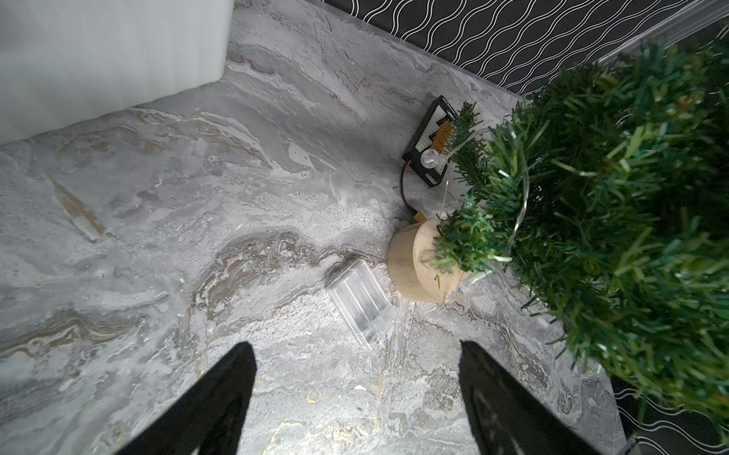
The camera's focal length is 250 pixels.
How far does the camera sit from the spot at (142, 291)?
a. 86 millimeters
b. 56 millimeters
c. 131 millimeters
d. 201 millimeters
d

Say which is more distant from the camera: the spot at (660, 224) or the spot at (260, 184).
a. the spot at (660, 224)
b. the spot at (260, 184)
b

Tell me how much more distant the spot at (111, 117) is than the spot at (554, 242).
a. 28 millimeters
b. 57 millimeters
b

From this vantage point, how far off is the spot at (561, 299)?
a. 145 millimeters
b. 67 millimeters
a

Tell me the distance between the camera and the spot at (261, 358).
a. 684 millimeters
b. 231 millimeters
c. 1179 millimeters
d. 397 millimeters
b

